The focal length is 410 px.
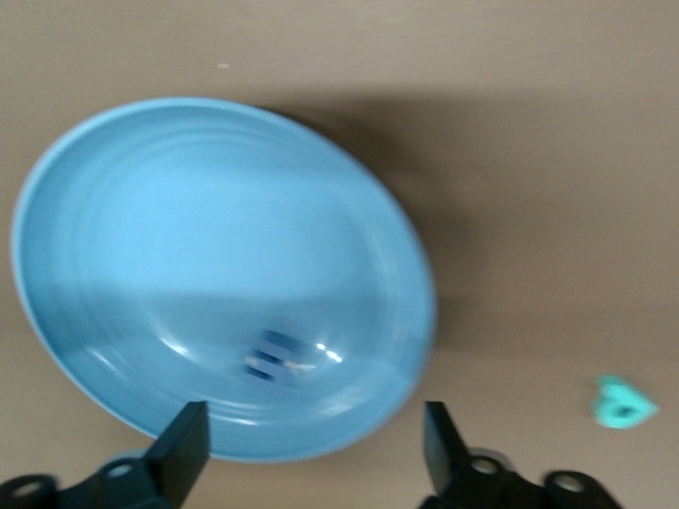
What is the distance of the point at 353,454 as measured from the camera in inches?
10.41

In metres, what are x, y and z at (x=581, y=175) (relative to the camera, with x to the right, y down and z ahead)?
(0.105, -0.037, 0.179)

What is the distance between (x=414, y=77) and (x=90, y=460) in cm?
32.2

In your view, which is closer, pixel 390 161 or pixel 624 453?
pixel 390 161

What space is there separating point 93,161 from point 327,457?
21.8cm

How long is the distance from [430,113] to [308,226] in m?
0.07

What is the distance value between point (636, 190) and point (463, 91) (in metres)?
0.09

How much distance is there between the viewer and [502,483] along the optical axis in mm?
101

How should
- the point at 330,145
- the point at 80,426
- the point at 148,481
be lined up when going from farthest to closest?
the point at 80,426
the point at 330,145
the point at 148,481

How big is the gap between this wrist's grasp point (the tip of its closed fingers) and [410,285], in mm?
68

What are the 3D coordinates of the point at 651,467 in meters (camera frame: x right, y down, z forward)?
(0.189, 0.128, 0.250)

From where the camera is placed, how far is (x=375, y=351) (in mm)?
213

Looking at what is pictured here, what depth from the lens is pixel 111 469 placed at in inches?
4.17

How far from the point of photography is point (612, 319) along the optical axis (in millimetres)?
209

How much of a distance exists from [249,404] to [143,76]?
0.582 ft

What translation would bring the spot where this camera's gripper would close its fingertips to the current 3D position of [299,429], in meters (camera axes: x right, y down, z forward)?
(-0.014, 0.035, 0.069)

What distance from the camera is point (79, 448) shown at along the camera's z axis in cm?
28.1

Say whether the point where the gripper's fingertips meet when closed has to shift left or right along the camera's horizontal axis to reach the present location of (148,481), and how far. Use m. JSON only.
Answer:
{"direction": "left", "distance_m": 0.038}

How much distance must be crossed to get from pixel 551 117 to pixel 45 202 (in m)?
0.22

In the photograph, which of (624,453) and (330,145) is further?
(624,453)

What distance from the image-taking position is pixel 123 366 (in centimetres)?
23.0

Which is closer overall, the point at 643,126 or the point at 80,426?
the point at 643,126

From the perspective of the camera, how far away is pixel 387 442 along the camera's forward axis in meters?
0.26

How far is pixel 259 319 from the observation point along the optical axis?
0.22 metres

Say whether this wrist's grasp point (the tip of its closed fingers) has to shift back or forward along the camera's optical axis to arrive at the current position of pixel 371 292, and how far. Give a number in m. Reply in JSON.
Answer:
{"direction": "forward", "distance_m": 0.038}

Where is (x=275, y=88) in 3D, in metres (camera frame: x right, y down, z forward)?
(-0.028, -0.072, 0.172)

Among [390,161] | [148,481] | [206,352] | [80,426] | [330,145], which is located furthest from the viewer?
[80,426]
